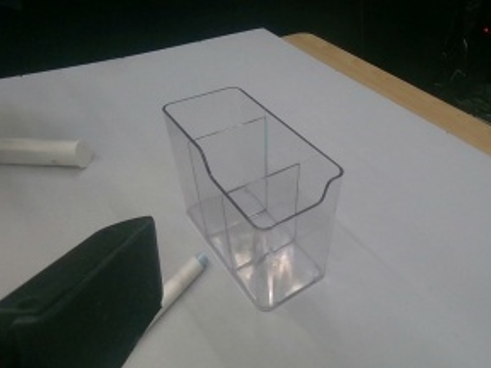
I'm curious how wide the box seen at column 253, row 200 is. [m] For the box seen at column 253, row 200, the width is 0.161 m.
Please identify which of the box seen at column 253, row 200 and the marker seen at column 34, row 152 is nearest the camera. Measured from the camera, the closer of the box seen at column 253, row 200 and the marker seen at column 34, row 152 is the box.
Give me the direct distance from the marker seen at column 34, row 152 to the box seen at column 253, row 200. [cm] The segment joining the marker seen at column 34, row 152 and the box seen at column 253, row 200 has a length of 24.4 cm.
